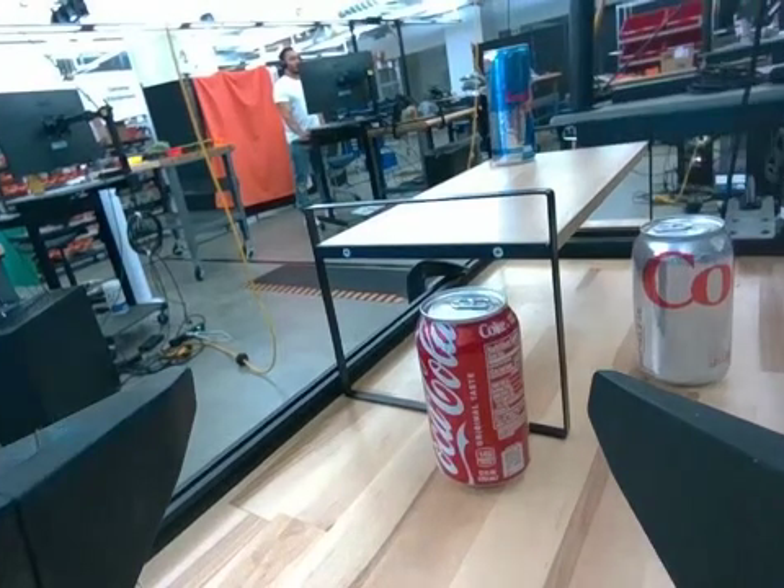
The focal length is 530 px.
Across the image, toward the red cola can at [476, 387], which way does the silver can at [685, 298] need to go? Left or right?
Left
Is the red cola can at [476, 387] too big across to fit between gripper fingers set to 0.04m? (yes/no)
Yes
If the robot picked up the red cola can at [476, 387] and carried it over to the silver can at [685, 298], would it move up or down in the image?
Up
